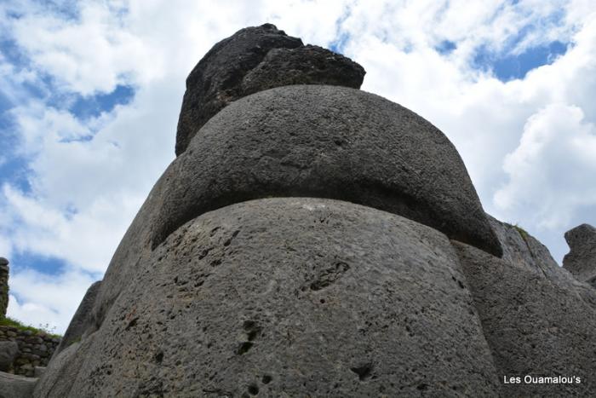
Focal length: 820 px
From the large stone block located at (323, 162) to the spot at pixel (369, 181) it is 0.9 ft.
A straight line from the spot at pixel (275, 160) to the spot at pixel (172, 315) would be 3.4 ft long.
Measured from the camera, the large stone block located at (323, 162) is 14.6 ft away.
Seen from the camera, the spot at pixel (383, 293) lies at a depth of 12.6 ft.
